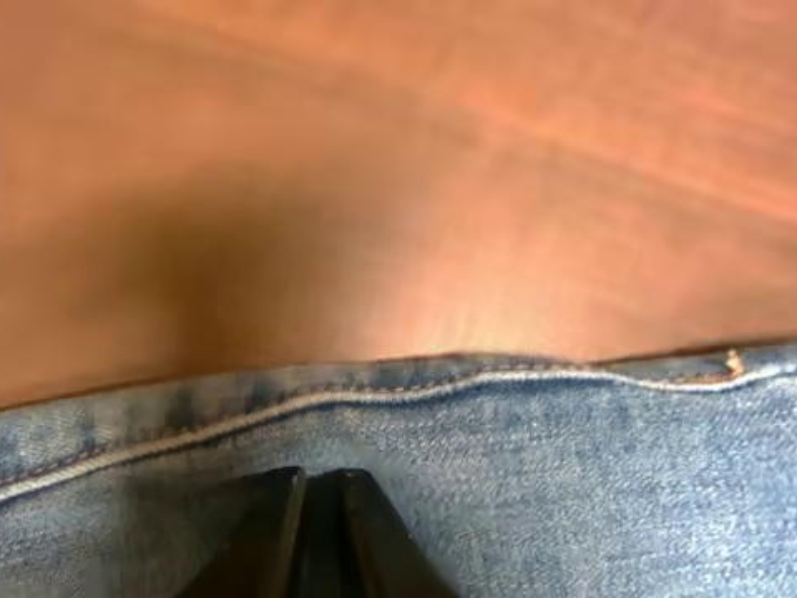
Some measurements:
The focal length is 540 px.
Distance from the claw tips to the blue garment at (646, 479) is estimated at 6 centimeters.
